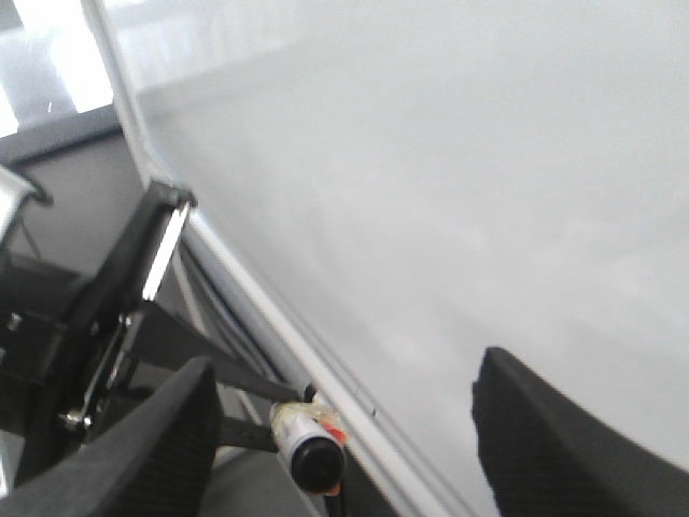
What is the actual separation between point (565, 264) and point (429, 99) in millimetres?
75

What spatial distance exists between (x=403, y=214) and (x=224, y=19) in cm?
17.5

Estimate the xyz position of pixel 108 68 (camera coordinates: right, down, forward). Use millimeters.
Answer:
(-290, -215, 640)

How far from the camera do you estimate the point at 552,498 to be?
78 millimetres

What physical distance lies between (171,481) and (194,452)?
0.010m

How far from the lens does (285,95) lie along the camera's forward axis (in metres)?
0.291

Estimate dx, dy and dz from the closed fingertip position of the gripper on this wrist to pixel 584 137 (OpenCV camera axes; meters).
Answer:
(0.064, -0.062, 0.028)

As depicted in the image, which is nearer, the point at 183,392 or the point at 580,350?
the point at 183,392

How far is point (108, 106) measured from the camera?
0.770 metres

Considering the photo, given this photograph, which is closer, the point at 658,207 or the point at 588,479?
the point at 588,479

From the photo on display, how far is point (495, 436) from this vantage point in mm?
101

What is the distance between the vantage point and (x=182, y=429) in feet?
0.293

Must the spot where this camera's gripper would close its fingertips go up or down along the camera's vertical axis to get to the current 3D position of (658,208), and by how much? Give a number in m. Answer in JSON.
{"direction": "up", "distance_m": 0.042}

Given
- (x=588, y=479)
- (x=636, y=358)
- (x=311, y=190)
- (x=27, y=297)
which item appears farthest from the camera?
(x=311, y=190)

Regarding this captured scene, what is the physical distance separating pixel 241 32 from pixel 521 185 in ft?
0.679

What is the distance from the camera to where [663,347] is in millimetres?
154

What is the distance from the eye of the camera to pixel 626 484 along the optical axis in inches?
2.57

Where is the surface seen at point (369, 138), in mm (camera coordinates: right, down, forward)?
(9, -50, 240)

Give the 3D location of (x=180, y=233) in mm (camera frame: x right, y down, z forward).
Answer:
(-77, -6, 241)

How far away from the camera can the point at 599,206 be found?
0.151m

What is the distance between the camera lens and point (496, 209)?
189 millimetres

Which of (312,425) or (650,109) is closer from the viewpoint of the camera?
(650,109)

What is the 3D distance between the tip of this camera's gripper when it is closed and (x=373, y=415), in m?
0.247

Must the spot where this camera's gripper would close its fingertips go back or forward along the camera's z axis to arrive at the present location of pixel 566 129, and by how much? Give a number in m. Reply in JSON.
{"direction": "forward", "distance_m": 0.032}

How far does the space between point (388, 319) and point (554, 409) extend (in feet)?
0.697

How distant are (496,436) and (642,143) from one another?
83mm

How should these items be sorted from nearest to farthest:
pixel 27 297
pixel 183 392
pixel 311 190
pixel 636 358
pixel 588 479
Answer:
pixel 588 479, pixel 183 392, pixel 636 358, pixel 27 297, pixel 311 190
